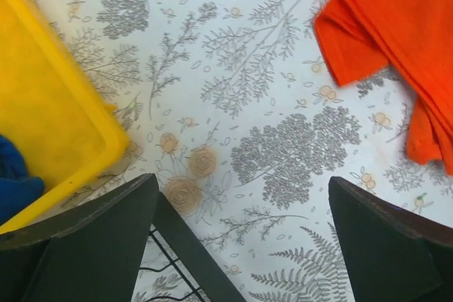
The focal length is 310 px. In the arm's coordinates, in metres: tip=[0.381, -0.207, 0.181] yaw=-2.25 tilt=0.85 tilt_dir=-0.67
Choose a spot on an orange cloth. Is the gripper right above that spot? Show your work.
Orange cloth: at (422, 13)
Going straight down, the gripper lands at: (246, 159)
Gap right in the picture ≈ 0.159 m
Gap up in the picture ≈ 0.135 m
Picture right, in the arm's axes = (cos(yaw), sin(yaw)) = (cos(-2.25), sin(-2.25)) = (-0.628, -0.778)
Picture up, in the arm's axes = (-sin(yaw), cos(yaw)) = (0.778, -0.628)
Move = gap right · picture right + gap up · picture up = 0.159 · (-0.628, -0.778) + 0.135 · (0.778, -0.628) = (0.005, -0.208) m
Goal = tip + move = (0.381, -0.207) + (0.005, -0.208) = (0.386, -0.415) m
Length of the move = √(0.005² + (-0.208)²) = 0.208 m
Lined up (within 0.02 m)? 0.208 ≥ 0.02, so no
